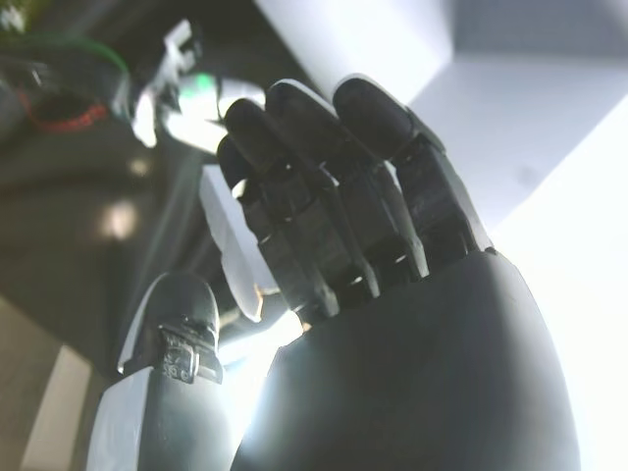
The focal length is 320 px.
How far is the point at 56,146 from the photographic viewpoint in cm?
71.0

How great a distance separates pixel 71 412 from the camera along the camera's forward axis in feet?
5.710

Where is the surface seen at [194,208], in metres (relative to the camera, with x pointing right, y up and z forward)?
(-0.365, 0.109, 0.838)

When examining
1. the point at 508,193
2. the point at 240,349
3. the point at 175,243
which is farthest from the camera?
the point at 175,243

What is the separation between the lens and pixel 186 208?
2.736ft

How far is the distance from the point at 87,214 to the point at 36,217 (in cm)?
10.7

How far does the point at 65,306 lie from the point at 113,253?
187 millimetres

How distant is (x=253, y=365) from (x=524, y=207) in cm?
58.9

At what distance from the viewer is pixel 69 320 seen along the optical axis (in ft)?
2.719

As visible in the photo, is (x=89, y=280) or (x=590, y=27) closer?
(x=590, y=27)

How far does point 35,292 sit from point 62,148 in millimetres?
369

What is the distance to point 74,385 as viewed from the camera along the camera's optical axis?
1.840m

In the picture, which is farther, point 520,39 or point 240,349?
point 240,349

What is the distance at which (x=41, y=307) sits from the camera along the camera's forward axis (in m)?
0.803

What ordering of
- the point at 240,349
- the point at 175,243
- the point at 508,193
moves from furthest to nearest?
the point at 175,243, the point at 240,349, the point at 508,193

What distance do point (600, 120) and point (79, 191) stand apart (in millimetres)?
949

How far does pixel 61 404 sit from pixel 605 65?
2.493 meters

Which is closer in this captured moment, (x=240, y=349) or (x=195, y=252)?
(x=240, y=349)

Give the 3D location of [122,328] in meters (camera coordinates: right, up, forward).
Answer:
(-0.577, -0.210, 0.870)

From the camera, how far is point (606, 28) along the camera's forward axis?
0.677ft

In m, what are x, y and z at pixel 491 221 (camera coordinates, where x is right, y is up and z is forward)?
(0.099, 0.019, 0.206)

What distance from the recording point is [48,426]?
1.662 meters

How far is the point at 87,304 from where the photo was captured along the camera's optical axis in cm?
83.2
